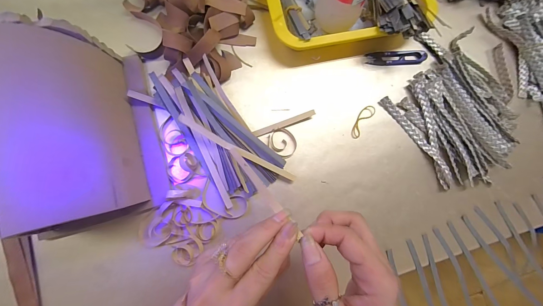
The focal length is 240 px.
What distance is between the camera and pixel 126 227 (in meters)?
0.312

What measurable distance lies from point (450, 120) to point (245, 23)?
34.6 cm

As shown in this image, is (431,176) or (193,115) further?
(431,176)

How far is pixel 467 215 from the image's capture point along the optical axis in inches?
14.67

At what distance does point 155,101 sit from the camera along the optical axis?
321 millimetres

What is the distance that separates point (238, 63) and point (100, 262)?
322mm

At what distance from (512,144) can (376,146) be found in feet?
0.731

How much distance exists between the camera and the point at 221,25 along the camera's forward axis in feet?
1.152

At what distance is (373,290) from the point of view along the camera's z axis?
0.167 meters

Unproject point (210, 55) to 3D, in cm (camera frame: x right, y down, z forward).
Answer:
(-8.5, -13.7, 34.1)

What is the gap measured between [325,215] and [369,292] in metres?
0.062

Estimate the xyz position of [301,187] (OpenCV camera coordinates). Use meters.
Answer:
(0.043, 0.049, 0.350)

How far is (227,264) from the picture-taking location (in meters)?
0.171

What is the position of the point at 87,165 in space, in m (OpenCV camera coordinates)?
(-0.182, 0.012, 0.240)

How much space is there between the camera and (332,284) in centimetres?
17.3

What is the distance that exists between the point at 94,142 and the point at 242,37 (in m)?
0.244

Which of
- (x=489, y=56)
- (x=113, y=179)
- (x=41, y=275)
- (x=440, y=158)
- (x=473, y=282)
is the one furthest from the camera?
(x=473, y=282)

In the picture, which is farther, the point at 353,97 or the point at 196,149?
the point at 353,97

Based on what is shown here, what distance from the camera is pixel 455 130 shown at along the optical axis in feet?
1.229

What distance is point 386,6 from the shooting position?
0.341m

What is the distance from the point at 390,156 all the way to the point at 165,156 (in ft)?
1.075

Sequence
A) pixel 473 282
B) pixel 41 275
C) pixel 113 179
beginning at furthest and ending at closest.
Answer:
pixel 473 282 → pixel 41 275 → pixel 113 179

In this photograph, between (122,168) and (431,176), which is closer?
(122,168)
